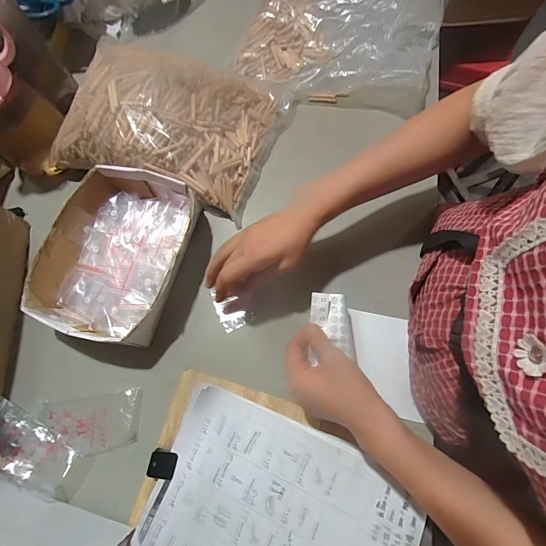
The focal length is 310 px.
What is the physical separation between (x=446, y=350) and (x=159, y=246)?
392 mm

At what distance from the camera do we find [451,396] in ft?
1.04

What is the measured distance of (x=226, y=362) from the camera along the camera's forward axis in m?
0.42

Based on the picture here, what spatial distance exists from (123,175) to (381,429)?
1.576ft

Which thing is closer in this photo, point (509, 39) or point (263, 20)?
point (263, 20)

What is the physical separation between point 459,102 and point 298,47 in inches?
14.86

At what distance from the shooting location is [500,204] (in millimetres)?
338

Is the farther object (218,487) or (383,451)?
(218,487)

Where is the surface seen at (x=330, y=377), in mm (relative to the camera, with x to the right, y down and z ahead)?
(61, 110, 325)

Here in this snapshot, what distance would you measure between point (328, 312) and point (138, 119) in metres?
0.39

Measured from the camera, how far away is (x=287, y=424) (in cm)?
38.5

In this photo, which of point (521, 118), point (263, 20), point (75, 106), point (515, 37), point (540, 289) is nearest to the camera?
point (540, 289)

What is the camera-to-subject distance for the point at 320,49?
1.892 feet

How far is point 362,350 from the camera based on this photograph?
1.367 ft

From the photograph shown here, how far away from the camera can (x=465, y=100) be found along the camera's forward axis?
33.6 cm

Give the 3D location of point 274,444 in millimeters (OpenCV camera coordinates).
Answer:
(2, 210, 379)

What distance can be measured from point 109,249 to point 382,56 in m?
0.54

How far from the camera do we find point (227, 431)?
0.39 metres

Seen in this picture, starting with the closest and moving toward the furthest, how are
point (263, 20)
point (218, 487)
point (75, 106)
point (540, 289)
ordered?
1. point (540, 289)
2. point (218, 487)
3. point (75, 106)
4. point (263, 20)

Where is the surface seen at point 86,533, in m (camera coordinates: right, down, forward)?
(-0.198, 0.277, 0.328)

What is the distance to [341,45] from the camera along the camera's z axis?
0.55 meters

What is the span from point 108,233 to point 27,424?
27.2 centimetres

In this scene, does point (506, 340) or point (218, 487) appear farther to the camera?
point (218, 487)
